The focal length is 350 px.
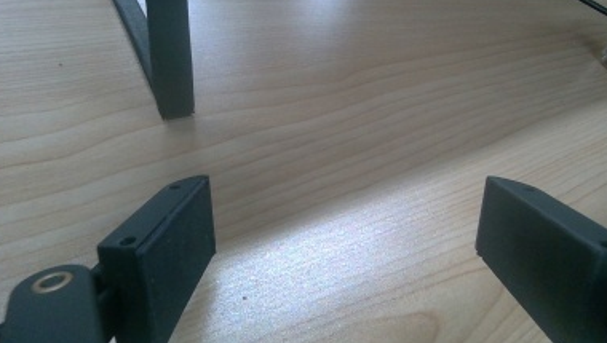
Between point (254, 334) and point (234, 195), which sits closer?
point (254, 334)

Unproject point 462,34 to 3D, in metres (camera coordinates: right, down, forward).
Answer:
(0.121, -0.105, 0.259)

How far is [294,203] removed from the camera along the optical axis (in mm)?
136

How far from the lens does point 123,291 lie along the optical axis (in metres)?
0.06

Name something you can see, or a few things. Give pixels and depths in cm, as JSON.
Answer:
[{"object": "shelf", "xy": [168, 48], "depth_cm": 12.3}, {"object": "wooden table", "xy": [337, 99], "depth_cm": 18.2}]

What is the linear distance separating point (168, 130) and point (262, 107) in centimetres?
4.4

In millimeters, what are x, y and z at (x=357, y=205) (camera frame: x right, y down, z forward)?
(22, 14, 141)

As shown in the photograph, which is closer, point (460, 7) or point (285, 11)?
point (285, 11)

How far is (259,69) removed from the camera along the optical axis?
0.19 m

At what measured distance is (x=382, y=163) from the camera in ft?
0.52

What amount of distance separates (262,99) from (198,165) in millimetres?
50

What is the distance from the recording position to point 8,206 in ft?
0.38

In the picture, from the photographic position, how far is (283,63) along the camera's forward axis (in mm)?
194

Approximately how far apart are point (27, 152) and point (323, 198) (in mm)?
111

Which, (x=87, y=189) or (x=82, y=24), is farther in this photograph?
(x=82, y=24)

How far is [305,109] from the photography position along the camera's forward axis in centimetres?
17.3

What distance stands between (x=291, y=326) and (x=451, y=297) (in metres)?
0.06

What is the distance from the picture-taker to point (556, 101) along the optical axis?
22.2cm
